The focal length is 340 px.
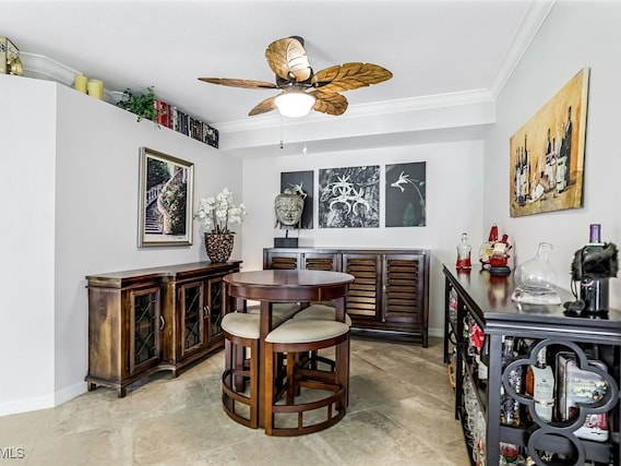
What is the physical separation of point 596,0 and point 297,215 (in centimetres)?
319

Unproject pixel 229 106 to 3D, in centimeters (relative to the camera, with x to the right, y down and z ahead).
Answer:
(-87, -135, 364)

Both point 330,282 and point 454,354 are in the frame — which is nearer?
point 330,282

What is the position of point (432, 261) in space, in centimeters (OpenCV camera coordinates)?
(143, 34, 412)

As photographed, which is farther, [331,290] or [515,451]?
[331,290]

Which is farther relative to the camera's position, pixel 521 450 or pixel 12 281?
pixel 12 281

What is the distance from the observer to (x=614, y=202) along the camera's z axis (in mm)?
1359

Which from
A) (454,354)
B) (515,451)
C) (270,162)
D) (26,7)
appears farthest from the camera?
(270,162)

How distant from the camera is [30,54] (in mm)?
2448

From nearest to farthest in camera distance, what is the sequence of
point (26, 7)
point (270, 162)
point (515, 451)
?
1. point (515, 451)
2. point (26, 7)
3. point (270, 162)

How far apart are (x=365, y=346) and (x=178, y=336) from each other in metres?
1.89

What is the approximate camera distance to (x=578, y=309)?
3.87 ft

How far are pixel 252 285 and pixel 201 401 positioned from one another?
1047mm

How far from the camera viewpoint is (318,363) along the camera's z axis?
3194 millimetres

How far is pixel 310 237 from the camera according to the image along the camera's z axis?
4.58m

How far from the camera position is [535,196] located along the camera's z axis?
211 cm

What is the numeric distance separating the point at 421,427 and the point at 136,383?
7.12 ft

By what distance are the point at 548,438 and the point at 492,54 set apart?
100 inches

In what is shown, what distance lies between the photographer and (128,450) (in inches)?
73.5

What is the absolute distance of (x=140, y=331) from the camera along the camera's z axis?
267 cm

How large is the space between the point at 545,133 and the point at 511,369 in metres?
1.40

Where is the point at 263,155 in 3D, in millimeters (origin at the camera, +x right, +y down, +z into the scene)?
(-644, -1052, 4655)

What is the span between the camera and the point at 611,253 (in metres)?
1.15
